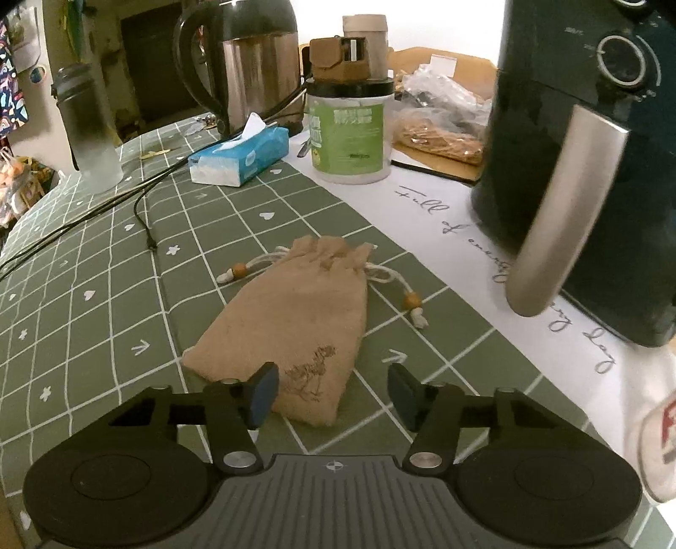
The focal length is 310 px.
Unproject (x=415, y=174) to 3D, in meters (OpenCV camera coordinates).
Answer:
(0.100, -0.146, 0.359)

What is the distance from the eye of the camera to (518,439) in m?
0.059

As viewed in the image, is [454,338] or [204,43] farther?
[204,43]

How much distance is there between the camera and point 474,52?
474 millimetres

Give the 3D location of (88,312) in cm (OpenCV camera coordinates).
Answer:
(-21.7, 1.7, 22.0)

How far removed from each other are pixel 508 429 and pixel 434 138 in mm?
426

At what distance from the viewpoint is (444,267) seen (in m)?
0.242

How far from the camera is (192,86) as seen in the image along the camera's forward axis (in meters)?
0.373

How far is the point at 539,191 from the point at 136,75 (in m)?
4.824

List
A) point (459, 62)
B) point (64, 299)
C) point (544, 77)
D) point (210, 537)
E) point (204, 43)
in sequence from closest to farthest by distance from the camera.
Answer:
point (210, 537)
point (544, 77)
point (64, 299)
point (204, 43)
point (459, 62)

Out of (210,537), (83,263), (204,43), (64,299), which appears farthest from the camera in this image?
(204,43)

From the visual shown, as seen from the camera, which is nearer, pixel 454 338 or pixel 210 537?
pixel 210 537

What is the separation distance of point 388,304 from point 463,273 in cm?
7.2

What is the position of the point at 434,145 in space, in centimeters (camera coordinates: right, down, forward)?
(14.2, -20.8, 39.5)

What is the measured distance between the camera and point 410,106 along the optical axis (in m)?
0.431

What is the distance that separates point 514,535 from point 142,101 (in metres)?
4.854

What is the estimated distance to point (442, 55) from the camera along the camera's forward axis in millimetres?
533

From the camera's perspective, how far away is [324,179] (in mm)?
348

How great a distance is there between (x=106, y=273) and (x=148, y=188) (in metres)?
0.176

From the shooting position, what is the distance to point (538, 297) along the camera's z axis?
0.525ft

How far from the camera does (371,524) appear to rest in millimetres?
42

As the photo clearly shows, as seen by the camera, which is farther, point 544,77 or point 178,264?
point 178,264

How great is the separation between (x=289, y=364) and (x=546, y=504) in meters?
0.147
